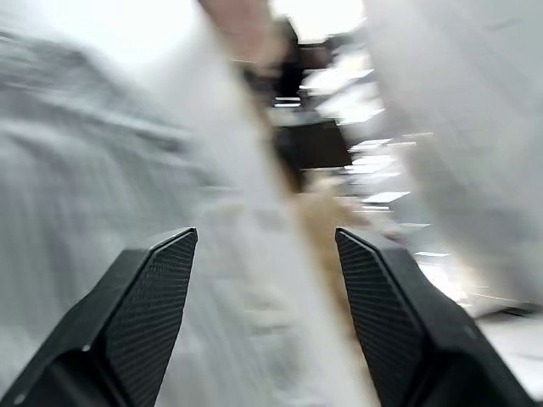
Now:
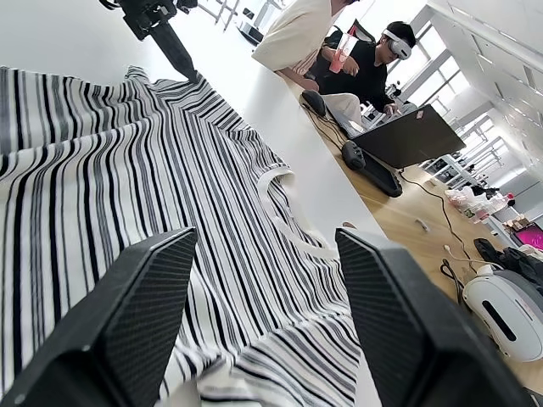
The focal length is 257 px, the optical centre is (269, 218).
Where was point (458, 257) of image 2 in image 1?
hidden
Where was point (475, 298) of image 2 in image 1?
hidden
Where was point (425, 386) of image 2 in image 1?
on the gripper
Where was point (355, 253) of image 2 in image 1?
on the gripper
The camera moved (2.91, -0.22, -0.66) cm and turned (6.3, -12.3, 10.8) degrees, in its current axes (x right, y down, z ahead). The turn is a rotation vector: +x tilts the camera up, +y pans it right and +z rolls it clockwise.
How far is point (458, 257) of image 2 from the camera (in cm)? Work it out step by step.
In image 1: hidden, so can't triangulate
Estimated depth ≈ 69.2 cm
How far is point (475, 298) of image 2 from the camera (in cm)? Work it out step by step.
In image 1: hidden, so can't triangulate
Estimated depth ≈ 51.5 cm
